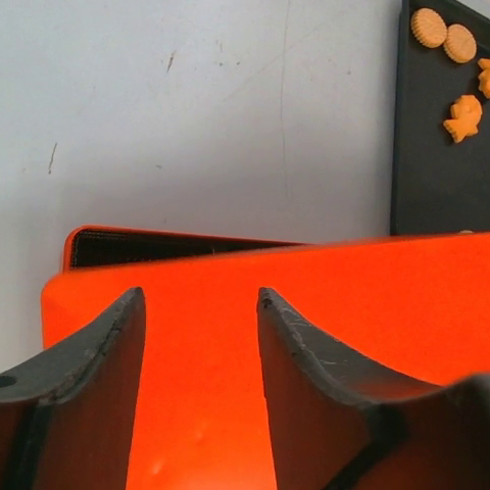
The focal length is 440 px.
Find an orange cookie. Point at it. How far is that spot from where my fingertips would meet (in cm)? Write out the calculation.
Where the fingertips would meet: pixel (200, 299), depth ≈ 14.9 cm
Orange cookie: pixel (459, 45), depth ≈ 52.5 cm
Ahead = object depth − fingertip depth = 52.5 − 14.9 = 37.6 cm
Right of the fingertips ≈ 30.9 cm
Down from the fingertips ≈ -26.1 cm
Total distance = √(ahead² + right² + down²) = √(37.6² + 30.9² + (-26.1)²) = 55.2 cm
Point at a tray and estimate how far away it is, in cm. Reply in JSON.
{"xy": [475, 184], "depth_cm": 50.3}
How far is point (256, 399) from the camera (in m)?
0.222
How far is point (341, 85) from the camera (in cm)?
45.7
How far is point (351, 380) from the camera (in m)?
0.074
